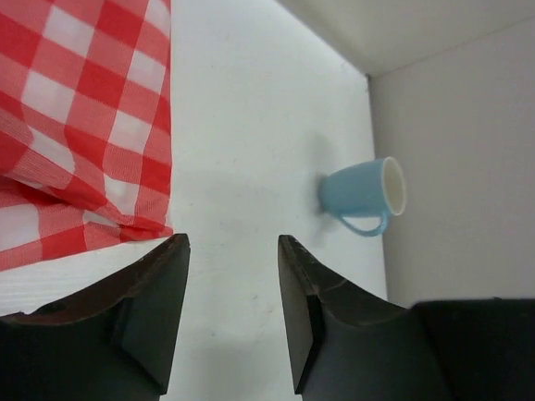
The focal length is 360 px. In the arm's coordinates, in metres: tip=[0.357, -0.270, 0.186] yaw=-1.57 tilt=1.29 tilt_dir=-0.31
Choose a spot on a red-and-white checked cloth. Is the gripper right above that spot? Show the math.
Red-and-white checked cloth: pixel (63, 150)
Spot straight below the gripper: (69, 269)
Gap right in the picture ≈ -0.030 m
Gap up in the picture ≈ 0.073 m
Picture right, in the arm's axes = (cos(yaw), sin(yaw)) = (cos(-1.57), sin(-1.57)) = (0.001, -1.000)
Picture up, in the arm's axes = (-sin(yaw), cos(yaw)) = (1.000, 0.001)
Move = gap right * picture right + gap up * picture up = -0.030 * (0.001, -1.000) + 0.073 * (1.000, 0.001) = (0.073, 0.030) m
New position = tip + move = (0.357, -0.270) + (0.073, 0.030) = (0.430, -0.240) m
Distance to move = sqrt(0.073^2 + 0.030^2) = 0.079 m
Lined up (within 0.02 m)? 0.079 >= 0.02, so no
